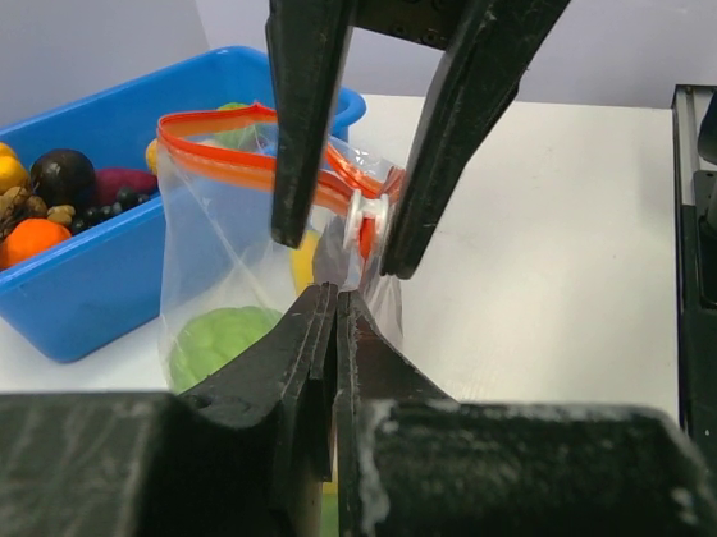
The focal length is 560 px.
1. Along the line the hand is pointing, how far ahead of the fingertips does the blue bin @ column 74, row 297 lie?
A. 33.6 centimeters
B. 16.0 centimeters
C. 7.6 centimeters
B. 16.0 centimeters
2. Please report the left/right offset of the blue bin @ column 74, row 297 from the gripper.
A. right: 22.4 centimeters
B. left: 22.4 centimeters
B. left: 22.4 centimeters
